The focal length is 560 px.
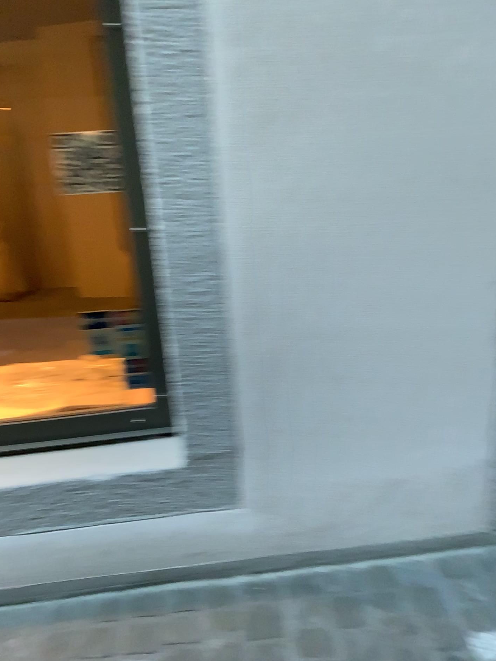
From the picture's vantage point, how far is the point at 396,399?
1.51 m

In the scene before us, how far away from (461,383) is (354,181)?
0.63m

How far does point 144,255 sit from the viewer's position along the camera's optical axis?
149cm

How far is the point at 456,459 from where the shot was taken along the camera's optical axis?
160 cm

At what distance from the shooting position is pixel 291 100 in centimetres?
125

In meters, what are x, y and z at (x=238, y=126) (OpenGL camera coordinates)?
(-0.02, 0.46, -1.26)

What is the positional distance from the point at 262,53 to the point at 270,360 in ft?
2.36

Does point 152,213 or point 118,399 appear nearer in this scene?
point 152,213

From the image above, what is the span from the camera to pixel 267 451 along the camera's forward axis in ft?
4.98

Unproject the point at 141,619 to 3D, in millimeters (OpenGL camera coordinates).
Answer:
(-281, -766, -1495)

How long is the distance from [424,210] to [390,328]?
307 mm

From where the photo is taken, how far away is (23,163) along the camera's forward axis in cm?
406

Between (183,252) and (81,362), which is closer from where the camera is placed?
(183,252)

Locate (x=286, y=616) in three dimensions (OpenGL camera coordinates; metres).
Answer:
(0.10, -0.75, -1.48)

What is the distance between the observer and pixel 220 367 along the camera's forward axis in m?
1.44

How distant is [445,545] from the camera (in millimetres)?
1676

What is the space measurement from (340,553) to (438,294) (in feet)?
2.64

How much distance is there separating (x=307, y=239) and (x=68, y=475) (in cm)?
88

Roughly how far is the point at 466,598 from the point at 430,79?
1.32m

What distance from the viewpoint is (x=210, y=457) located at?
4.96 ft

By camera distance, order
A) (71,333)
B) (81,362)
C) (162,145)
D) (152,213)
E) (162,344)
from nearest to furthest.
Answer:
1. (162,145)
2. (152,213)
3. (162,344)
4. (81,362)
5. (71,333)

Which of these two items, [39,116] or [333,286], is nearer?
[333,286]

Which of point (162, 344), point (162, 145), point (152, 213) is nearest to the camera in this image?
point (162, 145)
